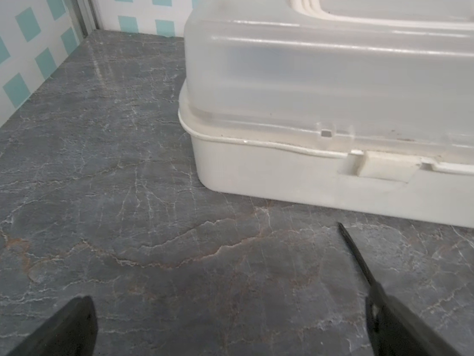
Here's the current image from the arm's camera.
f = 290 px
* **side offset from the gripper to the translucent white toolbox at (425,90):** 10.1 cm to the right
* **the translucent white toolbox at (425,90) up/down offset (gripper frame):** 5.0 cm up
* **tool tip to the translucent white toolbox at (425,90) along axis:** 8.2 cm
